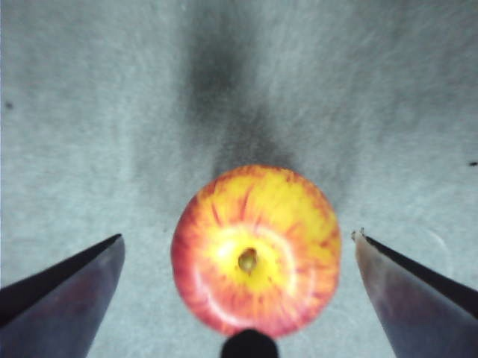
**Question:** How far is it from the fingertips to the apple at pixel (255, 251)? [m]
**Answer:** 0.010m

